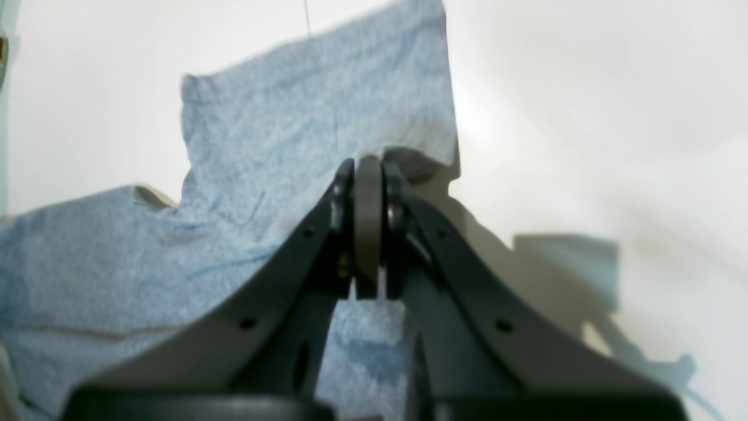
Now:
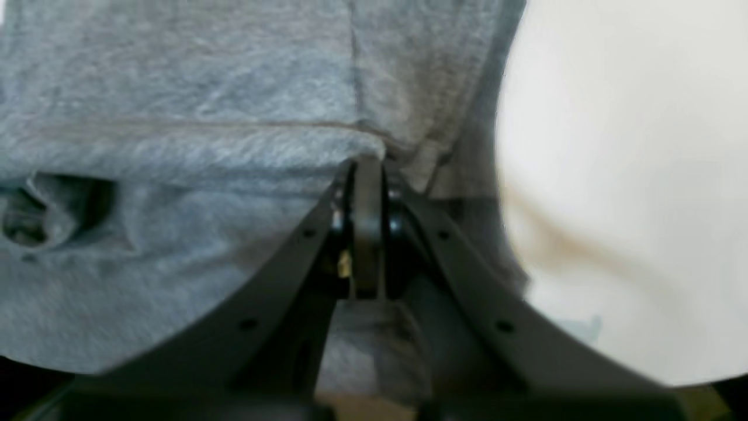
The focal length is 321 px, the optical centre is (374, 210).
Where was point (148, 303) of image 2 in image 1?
out of view
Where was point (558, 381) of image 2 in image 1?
on the gripper
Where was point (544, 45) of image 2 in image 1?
out of view
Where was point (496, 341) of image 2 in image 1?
on the gripper
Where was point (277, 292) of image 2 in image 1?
on the gripper
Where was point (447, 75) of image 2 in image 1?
out of view
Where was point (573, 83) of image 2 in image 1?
out of view
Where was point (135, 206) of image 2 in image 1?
out of view
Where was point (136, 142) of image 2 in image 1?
out of view
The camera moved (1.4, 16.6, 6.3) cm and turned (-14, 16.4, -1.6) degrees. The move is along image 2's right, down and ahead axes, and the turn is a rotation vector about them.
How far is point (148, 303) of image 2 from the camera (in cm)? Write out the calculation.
In image 1: out of view, so can't triangulate
Depth by eye ~ 16.7 cm
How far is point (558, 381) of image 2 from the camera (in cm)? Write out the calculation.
In image 1: it moves with the camera, so can't triangulate
Depth by eye ~ 4.7 cm
